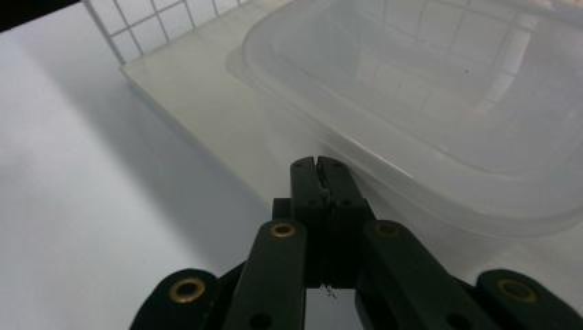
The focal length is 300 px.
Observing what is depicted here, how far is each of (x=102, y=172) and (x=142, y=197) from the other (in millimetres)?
37

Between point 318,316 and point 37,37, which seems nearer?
point 318,316

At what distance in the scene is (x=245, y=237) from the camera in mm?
155

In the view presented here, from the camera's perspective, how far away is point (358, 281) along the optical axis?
0.08m

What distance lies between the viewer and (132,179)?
0.595 feet

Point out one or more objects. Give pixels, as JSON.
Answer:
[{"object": "clear plastic container", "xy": [440, 103]}]

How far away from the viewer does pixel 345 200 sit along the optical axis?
3.15 inches

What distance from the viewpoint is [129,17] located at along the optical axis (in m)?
0.29

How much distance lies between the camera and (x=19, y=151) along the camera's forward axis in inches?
7.90

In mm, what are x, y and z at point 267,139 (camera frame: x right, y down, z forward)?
(-13, -14, 171)

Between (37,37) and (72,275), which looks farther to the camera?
(37,37)

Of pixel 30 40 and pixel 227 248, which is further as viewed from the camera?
pixel 30 40

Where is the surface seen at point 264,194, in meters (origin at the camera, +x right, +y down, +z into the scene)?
(-0.013, 0.015, 0.150)

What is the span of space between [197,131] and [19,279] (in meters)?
0.12

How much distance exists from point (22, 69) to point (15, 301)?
0.685ft

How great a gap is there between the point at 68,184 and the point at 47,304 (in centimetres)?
7.1

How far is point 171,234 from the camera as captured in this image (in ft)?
0.52

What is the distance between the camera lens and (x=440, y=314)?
4.8cm
